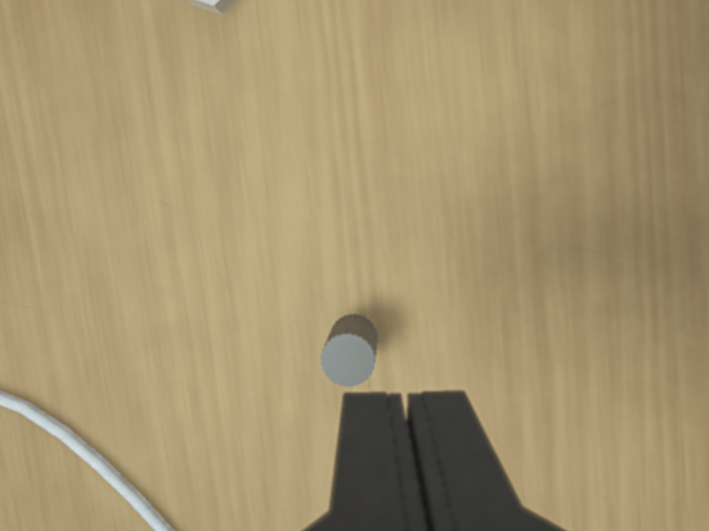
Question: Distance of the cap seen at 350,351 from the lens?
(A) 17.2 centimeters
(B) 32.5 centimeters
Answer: A

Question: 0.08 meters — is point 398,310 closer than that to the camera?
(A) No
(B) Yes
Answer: A

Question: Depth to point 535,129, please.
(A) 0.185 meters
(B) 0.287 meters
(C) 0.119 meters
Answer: A

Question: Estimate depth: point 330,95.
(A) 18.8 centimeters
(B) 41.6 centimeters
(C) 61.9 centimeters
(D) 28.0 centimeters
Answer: A

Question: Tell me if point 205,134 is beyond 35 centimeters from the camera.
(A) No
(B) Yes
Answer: A

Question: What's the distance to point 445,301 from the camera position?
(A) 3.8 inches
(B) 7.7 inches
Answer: B

